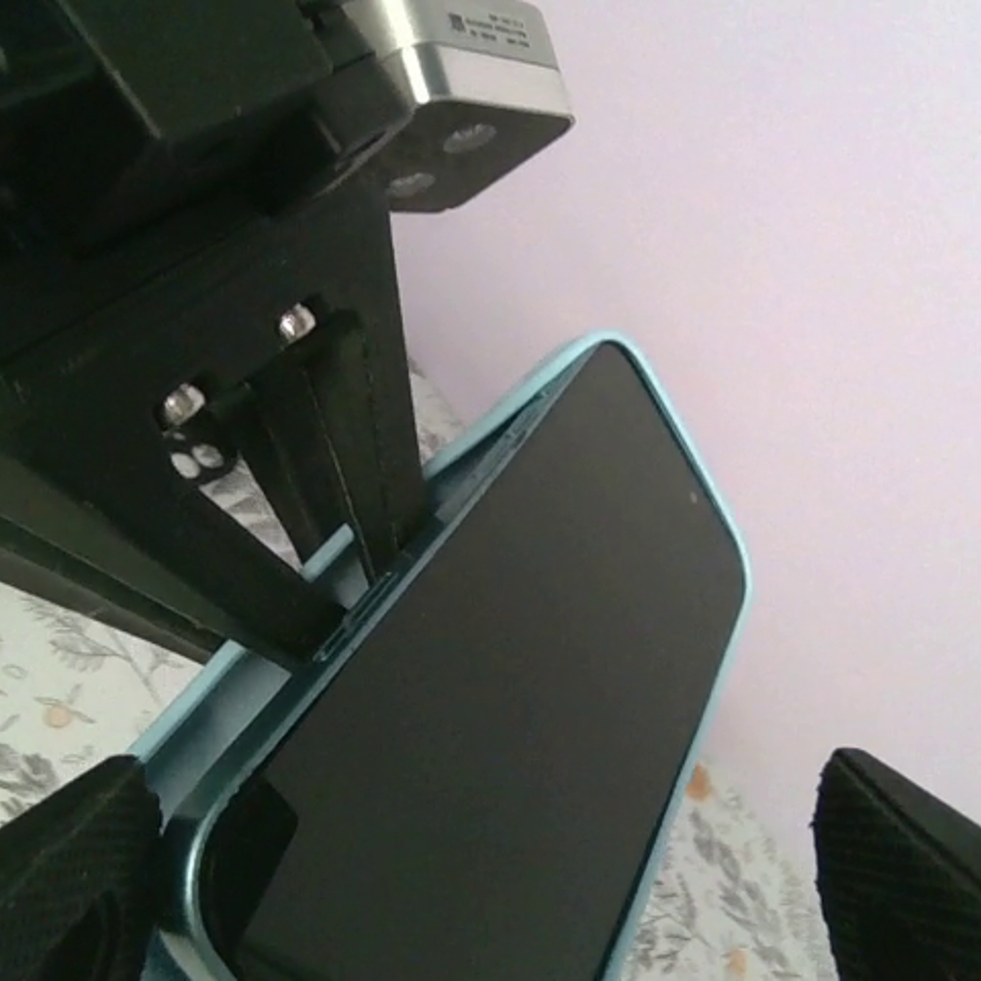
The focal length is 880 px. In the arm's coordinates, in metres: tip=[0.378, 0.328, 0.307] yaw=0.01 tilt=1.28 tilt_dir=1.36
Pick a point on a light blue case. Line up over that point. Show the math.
Light blue case: at (242, 704)
Where the gripper would land: (402, 868)
Error right in the image ~ -0.022 m
Error up in the image ~ 0.018 m
Image right, in the arm's axes = (cos(yaw), sin(yaw)) = (cos(0.01), sin(0.01)) = (1.000, 0.010)
Image up, in the arm's axes = (-sin(yaw), cos(yaw)) = (-0.010, 1.000)
Move = error right * image right + error up * image up = -0.022 * (1.000, 0.010) + 0.018 * (-0.010, 1.000) = (-0.022, 0.018) m
Target = tip + move = (0.378, 0.328) + (-0.022, 0.018) = (0.356, 0.346) m
Length of the move = sqrt((-0.022)**2 + 0.018**2) = 0.028 m
Lined up already (within 0.02 m)? 0.028 >= 0.02, so no
